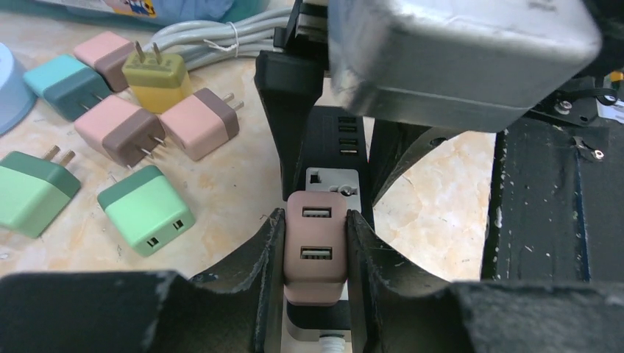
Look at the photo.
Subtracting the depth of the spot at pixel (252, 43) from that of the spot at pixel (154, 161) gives -57 millimetres.
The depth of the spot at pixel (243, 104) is 278 millimetres.
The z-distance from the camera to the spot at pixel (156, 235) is 196 millimetres.
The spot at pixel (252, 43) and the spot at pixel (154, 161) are 144 millimetres apart.
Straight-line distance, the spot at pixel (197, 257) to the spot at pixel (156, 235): 30 millimetres.
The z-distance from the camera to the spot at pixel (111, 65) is 261 millimetres.
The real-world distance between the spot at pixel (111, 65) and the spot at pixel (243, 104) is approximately 112 millimetres.
